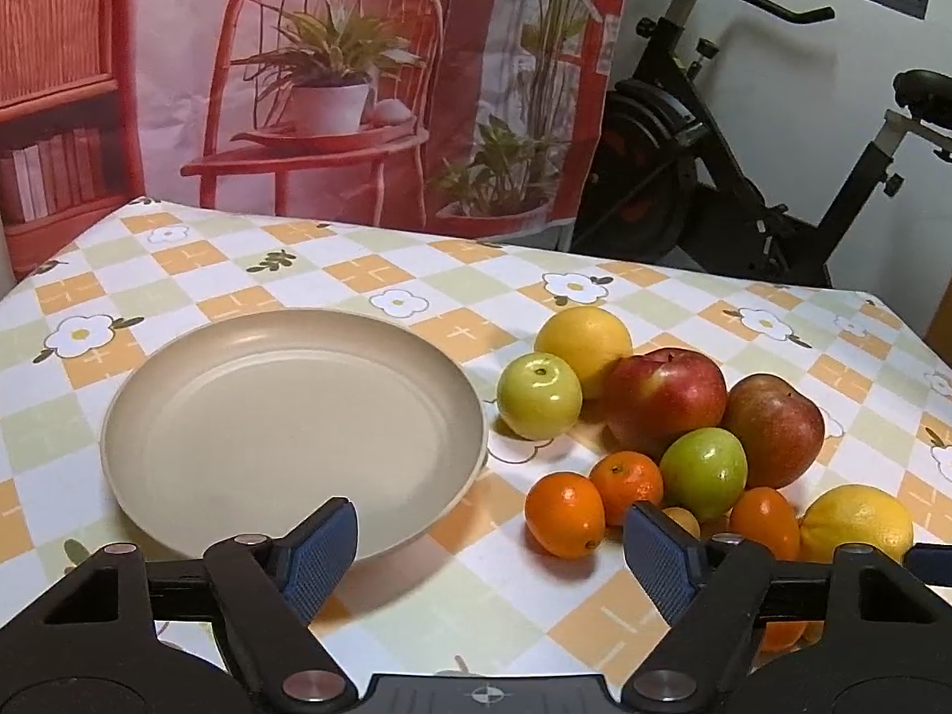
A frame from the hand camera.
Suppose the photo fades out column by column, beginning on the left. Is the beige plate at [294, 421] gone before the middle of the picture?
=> Yes
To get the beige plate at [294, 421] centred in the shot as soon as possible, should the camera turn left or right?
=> Left
